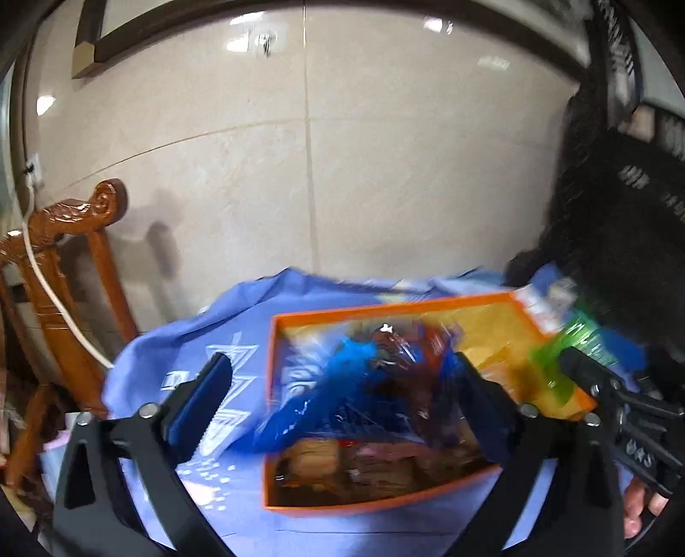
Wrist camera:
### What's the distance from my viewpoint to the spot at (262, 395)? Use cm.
34.0

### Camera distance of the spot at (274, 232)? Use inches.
17.1

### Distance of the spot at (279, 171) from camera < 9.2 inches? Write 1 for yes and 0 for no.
0

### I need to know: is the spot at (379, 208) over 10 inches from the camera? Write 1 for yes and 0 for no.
1

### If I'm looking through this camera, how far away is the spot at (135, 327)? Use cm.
32.9

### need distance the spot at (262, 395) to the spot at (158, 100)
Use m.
0.492

